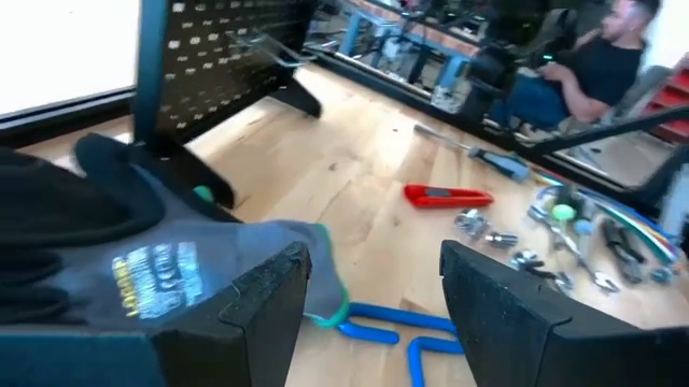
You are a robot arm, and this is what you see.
> Estimate how far the hex key at x=394, y=316 sits to the left or right of the gripper tips.
right: 2.4 centimetres
> if the hand moves 6.4 centimetres straight ahead, does it still fall short of the hex key at x=394, y=316
(yes/no)
yes
> how about the hex key at x=394, y=316, up or down from the tool axis in the gripper cam?
down
